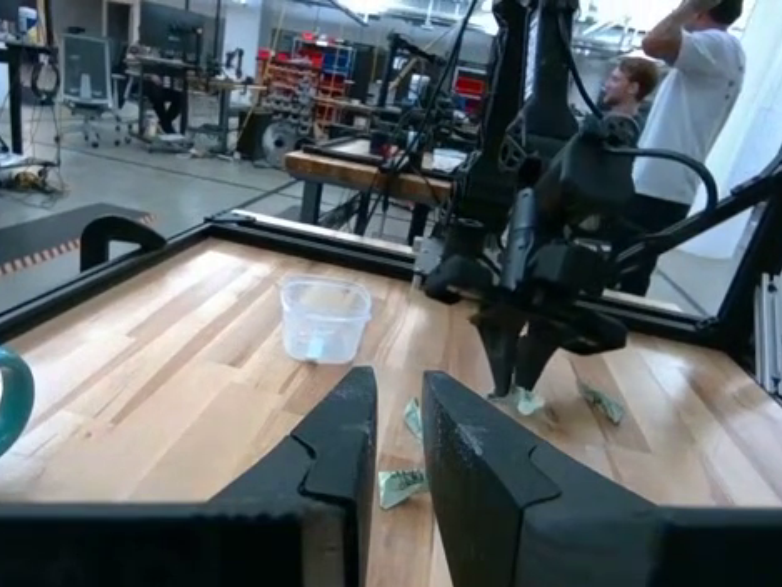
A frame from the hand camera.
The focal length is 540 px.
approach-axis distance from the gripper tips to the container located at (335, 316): 15 in
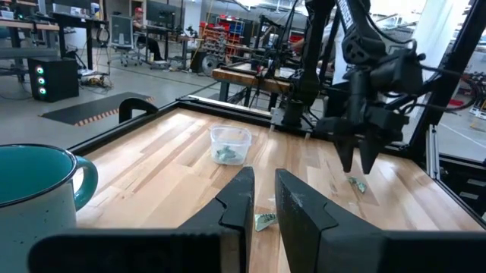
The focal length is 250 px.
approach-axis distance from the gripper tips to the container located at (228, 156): 14 in
